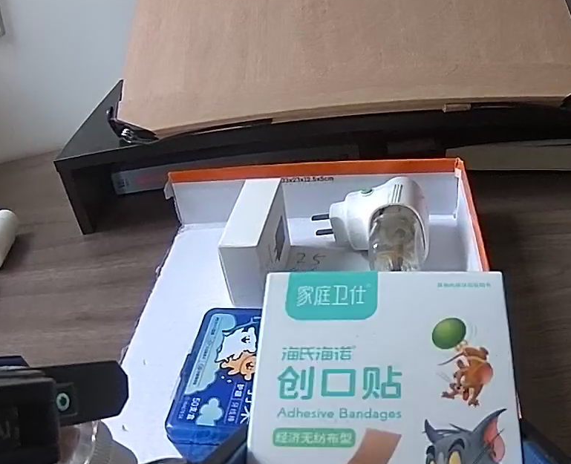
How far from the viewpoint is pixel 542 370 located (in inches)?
11.43

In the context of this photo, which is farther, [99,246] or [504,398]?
[99,246]

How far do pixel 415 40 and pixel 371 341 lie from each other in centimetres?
36.2

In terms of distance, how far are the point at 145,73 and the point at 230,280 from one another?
0.222 m

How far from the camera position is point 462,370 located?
0.125 m

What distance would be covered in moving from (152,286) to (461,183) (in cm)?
23.8

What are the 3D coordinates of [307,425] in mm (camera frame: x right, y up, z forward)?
(4, -44, 122)

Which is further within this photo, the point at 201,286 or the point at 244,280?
the point at 201,286

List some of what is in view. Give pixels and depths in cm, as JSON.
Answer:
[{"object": "bandage box", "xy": [384, 413], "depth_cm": 12.1}]

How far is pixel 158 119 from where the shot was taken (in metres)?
0.421

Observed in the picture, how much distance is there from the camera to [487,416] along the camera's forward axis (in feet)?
0.380

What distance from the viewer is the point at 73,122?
2.185 ft

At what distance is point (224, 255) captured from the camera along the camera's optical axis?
0.333 meters

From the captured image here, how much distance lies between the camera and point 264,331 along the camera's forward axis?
14.0 cm

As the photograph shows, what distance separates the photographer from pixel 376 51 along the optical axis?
1.420 ft

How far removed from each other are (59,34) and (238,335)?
0.492m

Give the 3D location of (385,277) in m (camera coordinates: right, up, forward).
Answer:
(0.026, -0.012, 0.145)
